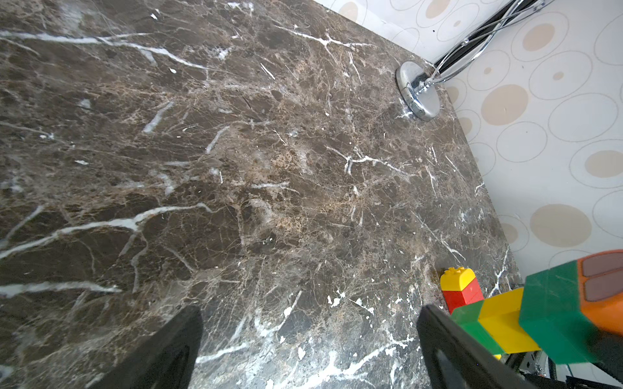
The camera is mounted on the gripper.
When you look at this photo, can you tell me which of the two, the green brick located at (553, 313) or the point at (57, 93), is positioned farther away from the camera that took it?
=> The point at (57, 93) is deeper.
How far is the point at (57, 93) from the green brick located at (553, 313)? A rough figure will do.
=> Roughly 404 mm.
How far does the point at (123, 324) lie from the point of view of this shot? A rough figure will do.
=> It's roughly 156 mm from the lens.
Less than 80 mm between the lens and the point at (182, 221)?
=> No
